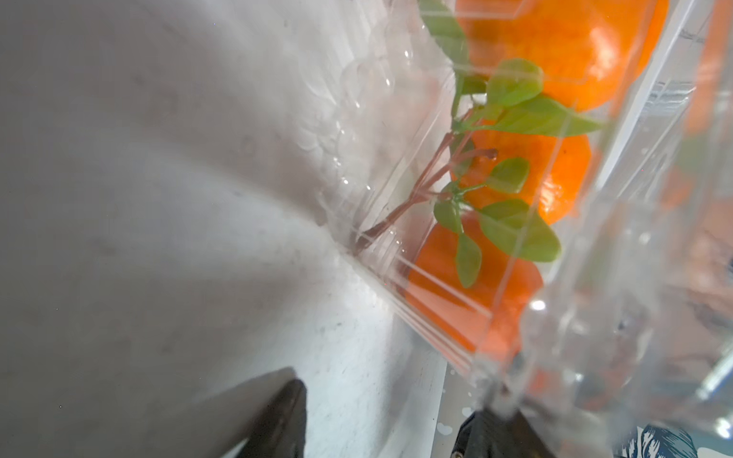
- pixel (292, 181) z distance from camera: 3.0 in
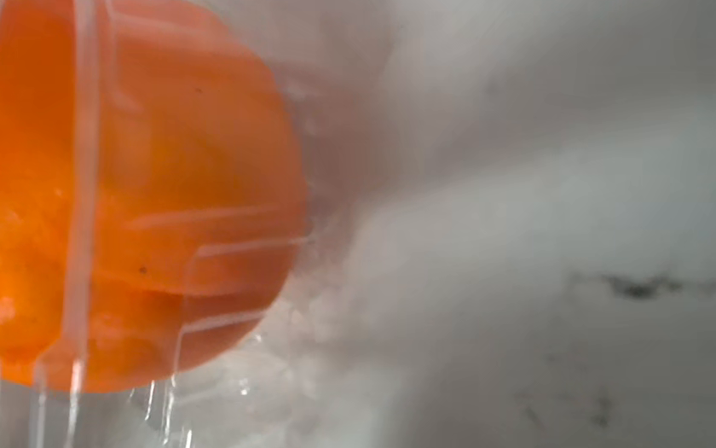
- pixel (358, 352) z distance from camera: 4.6 in
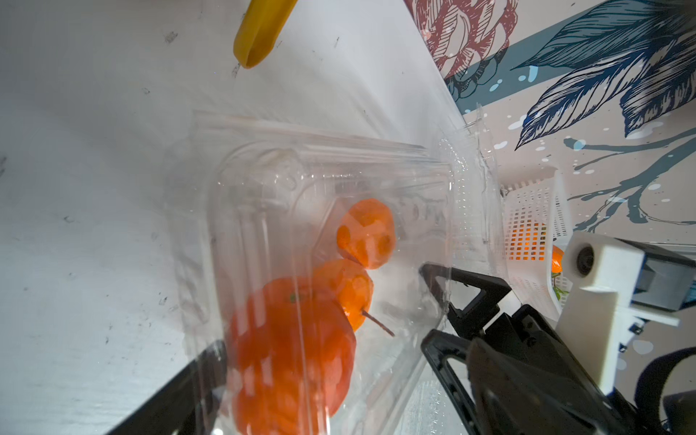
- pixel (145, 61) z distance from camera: 5.7 in
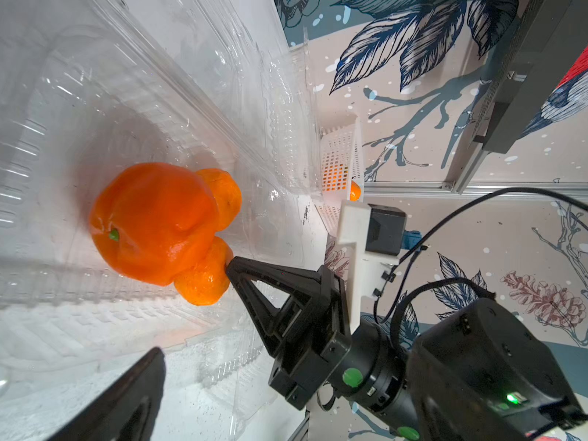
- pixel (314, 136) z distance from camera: 25.7 in
